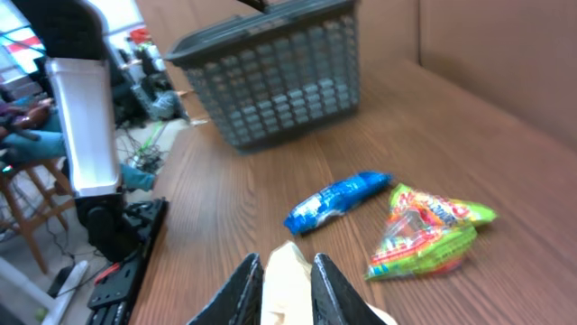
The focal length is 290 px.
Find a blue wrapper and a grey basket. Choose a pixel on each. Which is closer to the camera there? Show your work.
Blue wrapper: pixel (343, 194), depth ~ 47.3 cm
Grey basket: pixel (269, 63), depth ~ 59.5 cm
Depths: 47.3 < 59.5
Answer: blue wrapper
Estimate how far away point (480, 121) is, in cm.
58.6
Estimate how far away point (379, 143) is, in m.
0.620
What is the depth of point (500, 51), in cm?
59.0
